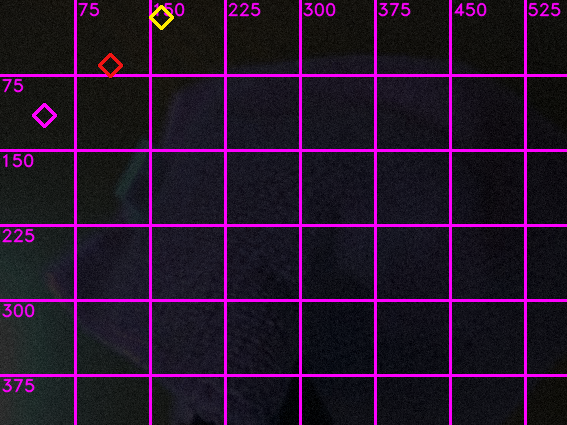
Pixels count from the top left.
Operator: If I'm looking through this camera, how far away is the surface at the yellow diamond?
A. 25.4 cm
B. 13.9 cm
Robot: A.
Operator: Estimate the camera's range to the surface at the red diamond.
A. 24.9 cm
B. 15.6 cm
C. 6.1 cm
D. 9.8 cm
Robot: A.
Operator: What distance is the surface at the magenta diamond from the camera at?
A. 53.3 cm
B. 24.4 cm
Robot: B.
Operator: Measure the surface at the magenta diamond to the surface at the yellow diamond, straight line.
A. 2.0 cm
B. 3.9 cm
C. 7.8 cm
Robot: C.
